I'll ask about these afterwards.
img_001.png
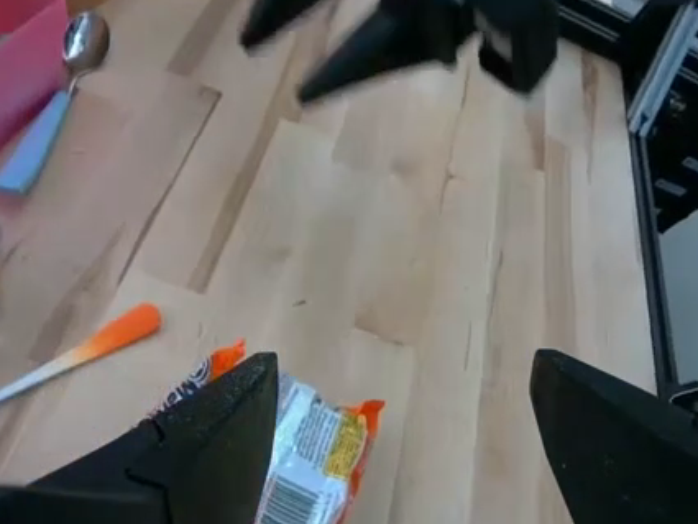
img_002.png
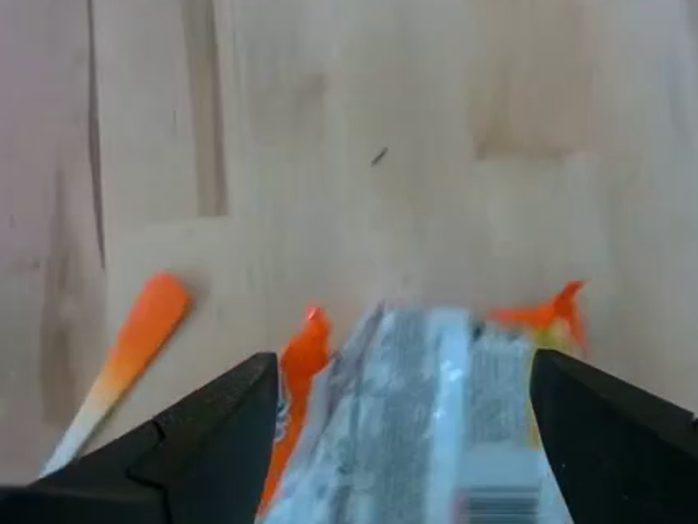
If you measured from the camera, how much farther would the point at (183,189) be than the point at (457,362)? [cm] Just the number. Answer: 3.8
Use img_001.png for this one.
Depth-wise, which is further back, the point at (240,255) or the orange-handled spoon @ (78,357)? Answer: point at (240,255)
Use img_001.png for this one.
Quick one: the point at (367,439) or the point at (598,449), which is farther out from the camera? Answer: point at (367,439)
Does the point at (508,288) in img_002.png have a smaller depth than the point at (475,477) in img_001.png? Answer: yes
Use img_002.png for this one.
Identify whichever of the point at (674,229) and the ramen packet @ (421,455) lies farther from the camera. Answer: point at (674,229)
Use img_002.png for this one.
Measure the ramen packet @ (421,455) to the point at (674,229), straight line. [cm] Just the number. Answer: 12.6
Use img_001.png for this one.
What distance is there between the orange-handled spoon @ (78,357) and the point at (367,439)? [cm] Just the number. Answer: 14.9
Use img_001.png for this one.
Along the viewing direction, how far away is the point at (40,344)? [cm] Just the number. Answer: 26.4
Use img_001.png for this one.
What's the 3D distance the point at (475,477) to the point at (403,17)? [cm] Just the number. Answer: 24.5
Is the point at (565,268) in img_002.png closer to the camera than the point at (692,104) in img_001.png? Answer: yes
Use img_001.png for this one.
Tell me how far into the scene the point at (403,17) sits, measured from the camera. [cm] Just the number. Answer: 24.1
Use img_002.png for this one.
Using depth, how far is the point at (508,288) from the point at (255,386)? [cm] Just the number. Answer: 12.0
